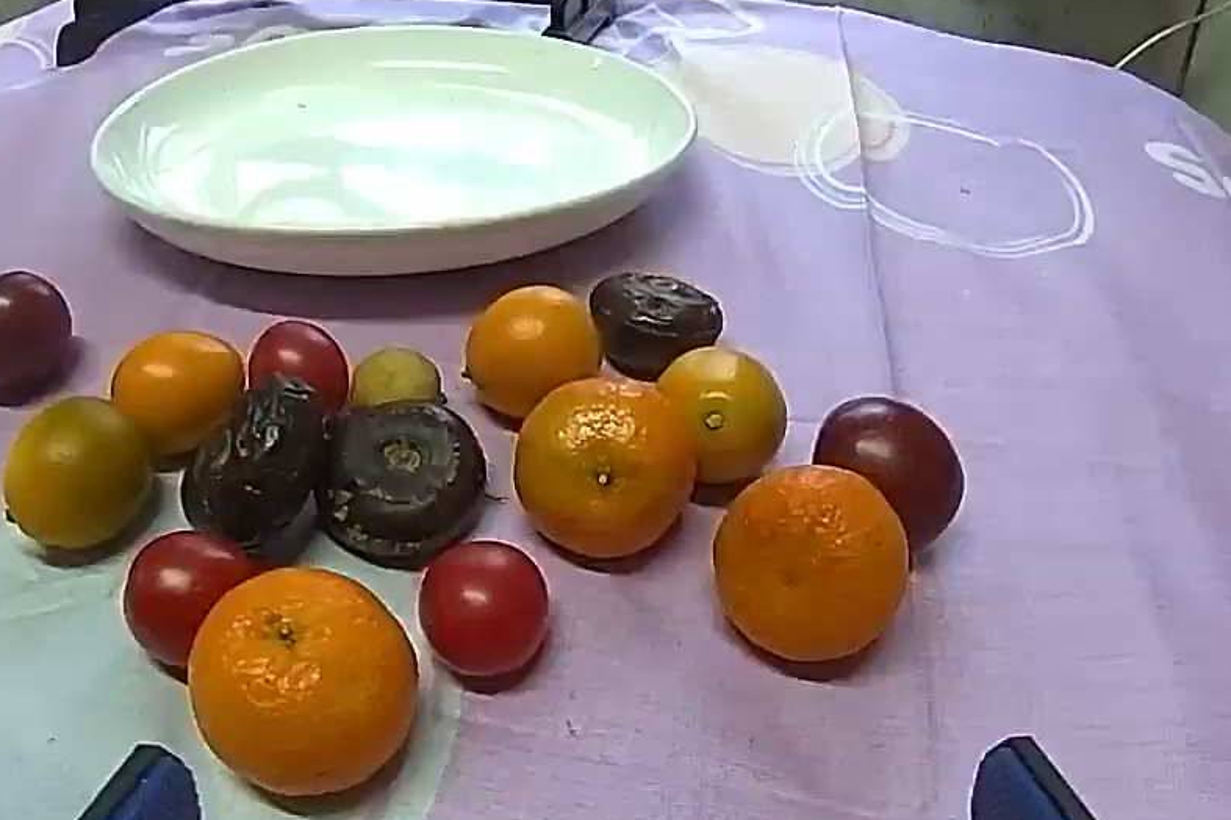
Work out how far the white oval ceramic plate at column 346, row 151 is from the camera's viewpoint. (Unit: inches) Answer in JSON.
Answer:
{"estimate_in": 16.1}
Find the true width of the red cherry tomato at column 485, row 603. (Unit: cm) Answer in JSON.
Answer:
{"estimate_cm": 2.8}
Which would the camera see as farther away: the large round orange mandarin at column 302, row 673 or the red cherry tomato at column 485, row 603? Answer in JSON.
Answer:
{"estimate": "red cherry tomato"}
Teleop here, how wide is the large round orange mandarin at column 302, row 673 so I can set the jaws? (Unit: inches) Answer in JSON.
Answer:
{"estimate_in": 1.8}
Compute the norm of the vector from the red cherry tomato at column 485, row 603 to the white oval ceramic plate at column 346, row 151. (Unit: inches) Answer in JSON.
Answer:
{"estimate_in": 11.2}
